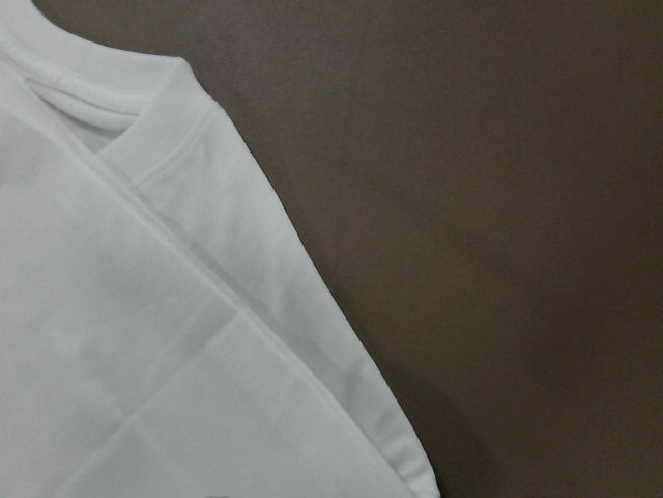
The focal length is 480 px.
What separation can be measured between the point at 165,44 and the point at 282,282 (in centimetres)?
11.9

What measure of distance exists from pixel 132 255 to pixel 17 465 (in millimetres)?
100

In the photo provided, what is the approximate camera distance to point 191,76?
206 millimetres

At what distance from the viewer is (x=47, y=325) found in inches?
8.03

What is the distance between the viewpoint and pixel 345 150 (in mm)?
193

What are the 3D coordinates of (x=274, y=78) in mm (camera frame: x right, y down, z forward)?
(-25, -71, 202)

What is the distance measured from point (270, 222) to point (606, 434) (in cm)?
14.4

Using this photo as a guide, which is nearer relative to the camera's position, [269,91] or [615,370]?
[615,370]

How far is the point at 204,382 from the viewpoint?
18.9 cm

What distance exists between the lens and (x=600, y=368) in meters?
0.168

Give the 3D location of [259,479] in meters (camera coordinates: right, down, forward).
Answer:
(-0.028, 0.087, 0.180)

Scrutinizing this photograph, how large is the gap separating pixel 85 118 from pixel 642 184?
228mm

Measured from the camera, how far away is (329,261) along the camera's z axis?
18.9 centimetres

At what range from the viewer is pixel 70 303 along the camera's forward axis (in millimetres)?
203

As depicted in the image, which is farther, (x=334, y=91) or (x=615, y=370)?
(x=334, y=91)

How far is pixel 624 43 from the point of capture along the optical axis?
0.590 ft

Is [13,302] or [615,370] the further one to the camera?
[13,302]

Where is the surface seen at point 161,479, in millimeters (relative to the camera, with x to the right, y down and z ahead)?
(-67, 90, 186)

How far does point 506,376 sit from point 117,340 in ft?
0.505

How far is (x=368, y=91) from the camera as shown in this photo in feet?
0.637

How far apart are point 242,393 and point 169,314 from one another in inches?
1.74
